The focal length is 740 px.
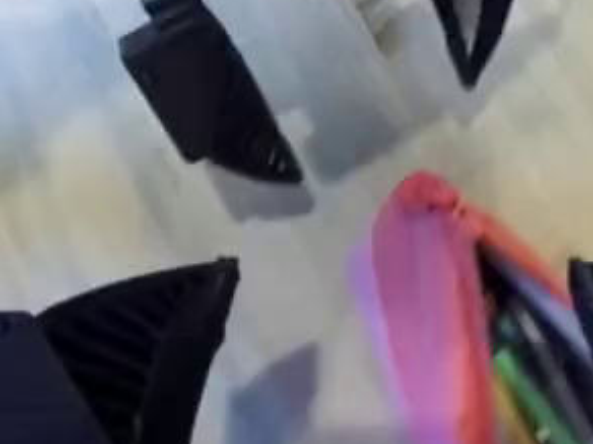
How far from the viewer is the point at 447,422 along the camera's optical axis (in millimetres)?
339

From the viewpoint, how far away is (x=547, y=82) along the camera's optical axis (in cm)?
42.4

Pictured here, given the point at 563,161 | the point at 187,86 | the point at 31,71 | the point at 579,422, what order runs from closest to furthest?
the point at 187,86 < the point at 579,422 < the point at 563,161 < the point at 31,71

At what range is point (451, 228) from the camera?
31.9cm

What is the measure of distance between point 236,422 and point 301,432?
0.034 m

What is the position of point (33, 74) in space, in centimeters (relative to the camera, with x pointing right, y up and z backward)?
(-14.9, 8.6, -45.1)

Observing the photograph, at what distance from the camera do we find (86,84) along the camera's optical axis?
44.7 centimetres

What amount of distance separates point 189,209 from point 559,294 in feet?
0.687

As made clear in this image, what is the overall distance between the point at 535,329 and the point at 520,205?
0.285ft

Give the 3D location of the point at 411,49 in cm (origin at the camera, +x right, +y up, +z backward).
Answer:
(6.8, 10.3, -43.5)

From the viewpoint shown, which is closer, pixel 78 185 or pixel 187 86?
pixel 187 86

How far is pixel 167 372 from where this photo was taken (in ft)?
0.487

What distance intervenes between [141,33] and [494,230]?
0.171 meters

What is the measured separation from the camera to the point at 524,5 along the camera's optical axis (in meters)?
0.435

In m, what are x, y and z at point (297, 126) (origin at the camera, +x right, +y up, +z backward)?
(0.001, 0.055, -0.431)

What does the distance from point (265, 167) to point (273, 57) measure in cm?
11.6

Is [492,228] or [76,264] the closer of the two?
[492,228]

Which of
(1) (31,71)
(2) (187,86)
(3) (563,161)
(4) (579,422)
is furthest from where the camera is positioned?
(1) (31,71)

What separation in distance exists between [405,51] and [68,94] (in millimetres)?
196

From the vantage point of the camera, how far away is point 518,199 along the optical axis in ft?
1.348

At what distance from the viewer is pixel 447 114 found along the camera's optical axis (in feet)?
1.393

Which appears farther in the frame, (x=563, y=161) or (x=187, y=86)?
(x=563, y=161)

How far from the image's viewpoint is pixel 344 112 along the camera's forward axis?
43.0cm
